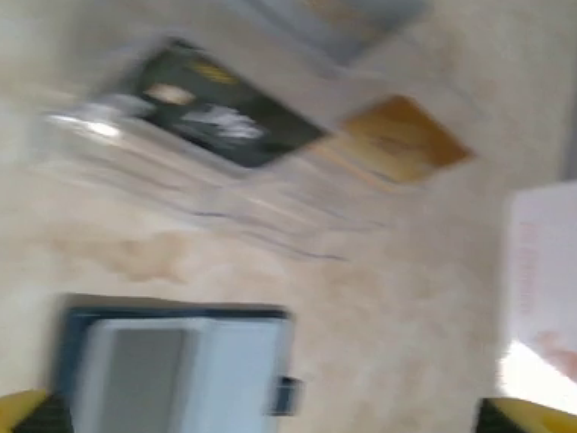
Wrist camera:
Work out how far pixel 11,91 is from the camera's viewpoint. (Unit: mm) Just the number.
233
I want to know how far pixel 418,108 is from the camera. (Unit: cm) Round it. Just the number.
28
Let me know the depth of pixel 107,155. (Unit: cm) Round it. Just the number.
27
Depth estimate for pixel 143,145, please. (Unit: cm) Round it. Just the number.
28
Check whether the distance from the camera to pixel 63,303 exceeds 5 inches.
Yep
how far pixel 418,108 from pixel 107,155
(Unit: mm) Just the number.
145
